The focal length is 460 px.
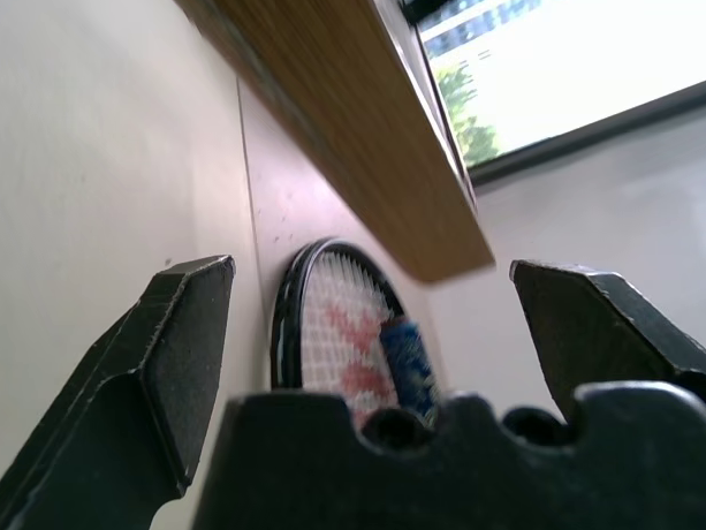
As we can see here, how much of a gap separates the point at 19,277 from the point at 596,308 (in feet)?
0.57

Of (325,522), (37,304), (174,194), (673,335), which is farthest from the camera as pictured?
(174,194)

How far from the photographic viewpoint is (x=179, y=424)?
67 mm

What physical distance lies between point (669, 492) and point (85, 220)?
20.5cm

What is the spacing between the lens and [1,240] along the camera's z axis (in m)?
0.15

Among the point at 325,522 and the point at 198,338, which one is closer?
the point at 325,522

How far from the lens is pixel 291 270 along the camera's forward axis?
0.979ft

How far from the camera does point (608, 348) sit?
7.0 cm

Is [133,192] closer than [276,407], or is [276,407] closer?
[276,407]

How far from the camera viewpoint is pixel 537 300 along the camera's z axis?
0.09 meters

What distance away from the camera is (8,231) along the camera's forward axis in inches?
6.13

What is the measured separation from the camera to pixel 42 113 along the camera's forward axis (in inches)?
7.16

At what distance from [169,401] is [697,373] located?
7.0cm

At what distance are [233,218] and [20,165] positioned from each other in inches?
4.86

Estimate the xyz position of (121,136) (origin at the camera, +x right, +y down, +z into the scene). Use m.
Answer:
(-0.114, -0.063, 0.219)

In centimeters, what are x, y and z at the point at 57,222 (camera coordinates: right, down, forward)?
(-11.6, -1.6, 17.3)

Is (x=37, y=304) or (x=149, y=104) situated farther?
(x=149, y=104)

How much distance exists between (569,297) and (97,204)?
0.624ft

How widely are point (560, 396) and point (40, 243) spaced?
177 millimetres

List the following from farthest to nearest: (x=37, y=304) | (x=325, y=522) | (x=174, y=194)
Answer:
(x=174, y=194) > (x=37, y=304) > (x=325, y=522)

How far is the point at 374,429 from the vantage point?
5.5cm

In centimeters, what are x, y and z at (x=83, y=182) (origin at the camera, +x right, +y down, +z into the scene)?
(-11.5, -3.5, 19.0)

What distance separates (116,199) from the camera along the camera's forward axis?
0.20 m
